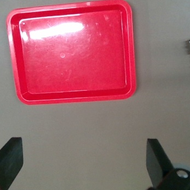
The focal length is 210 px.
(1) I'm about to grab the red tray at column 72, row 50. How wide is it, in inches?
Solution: 13.2 inches
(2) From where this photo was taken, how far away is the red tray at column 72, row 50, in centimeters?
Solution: 59.3 centimeters
